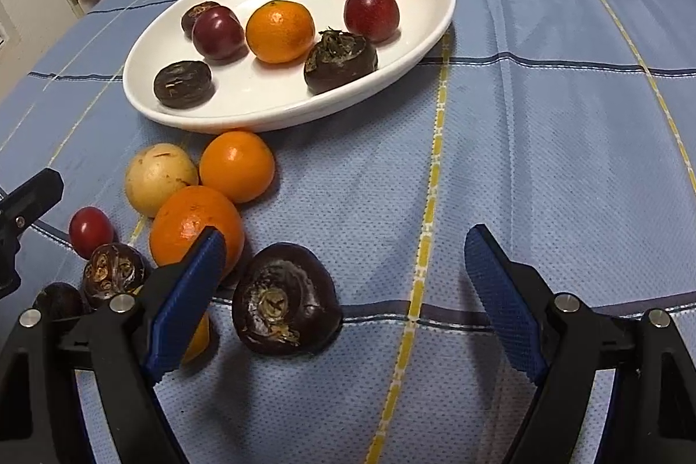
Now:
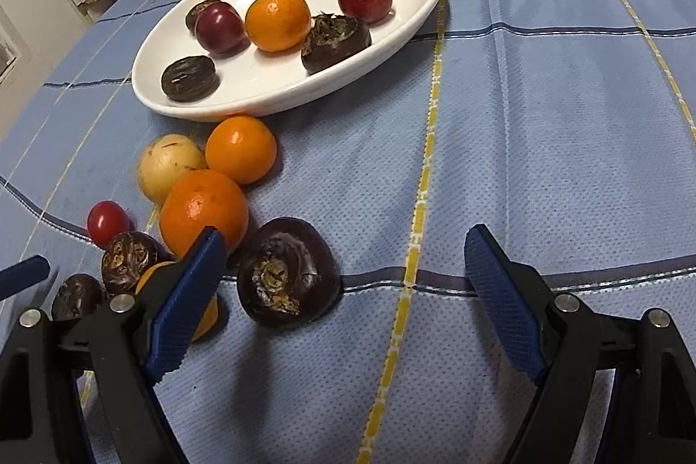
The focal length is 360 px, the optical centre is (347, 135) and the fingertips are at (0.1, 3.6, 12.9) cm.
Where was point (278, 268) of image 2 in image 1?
[278, 296]
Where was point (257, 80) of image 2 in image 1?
[255, 92]
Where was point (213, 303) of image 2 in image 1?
[203, 324]
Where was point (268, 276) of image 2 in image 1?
[266, 305]
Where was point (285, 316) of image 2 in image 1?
[283, 347]
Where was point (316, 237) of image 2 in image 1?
[317, 266]
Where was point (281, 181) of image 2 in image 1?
[278, 202]
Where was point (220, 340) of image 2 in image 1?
[210, 365]
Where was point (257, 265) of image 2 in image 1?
[255, 292]
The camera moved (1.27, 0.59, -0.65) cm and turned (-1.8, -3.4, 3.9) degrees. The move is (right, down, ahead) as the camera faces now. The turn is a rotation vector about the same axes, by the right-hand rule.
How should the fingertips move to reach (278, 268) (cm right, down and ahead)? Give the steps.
Same point in image 1: (278, 296)
Lens distortion: noticeable, but triangulation still works here
Without the rotation = (278, 296) rotated by (1.8, 3.4, -3.9) degrees = (311, 285)
Disparity in x = 311 - 278 = 33 px
Pixels from centre = 311 - 347 = -36 px
Depth = (focal length × move right - pixels from centre × move ahead) / disparity = (360 × 1.27 - (-36) × (-0.65)) / 33 = (457.2 - 23.4) / 33 = 433.8 / 33 = 13.1 cm
Right of the camera ≈ -2.7 cm
Down from the camera ≈ 5.2 cm
From the fingertips = (right, down, depth) - fingertips = (-2.7, 5.2, 13.1) - (0.1, 3.6, 12.9) = (-2.8, 1.6, 0.2) cm
Between the fingers? maybe
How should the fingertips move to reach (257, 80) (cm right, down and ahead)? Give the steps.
Same point in image 1: (255, 92)
Lens distortion: small
Without the rotation = (255, 92) rotated by (1.8, 3.4, -3.9) degrees = (274, 87)
Disparity in x = 274 - 257 = 17 px
Pixels from centre = 274 - 347 = -73 px
Depth = (focal length × move right - pixels from centre × move ahead) / disparity = (360 × 1.27 - (-73) × (-0.65)) / 17 = (457.2 - 47.45) / 17 = 409.75 / 17 = 24.1 cm
Right of the camera ≈ -6.2 cm
Down from the camera ≈ -3.7 cm
From the fingertips = (right, down, depth) - fingertips = (-6.2, -3.7, 24.1) - (0.1, 3.6, 12.9) = (-6.3, -7.3, 11.2) cm
Between the fingers? no
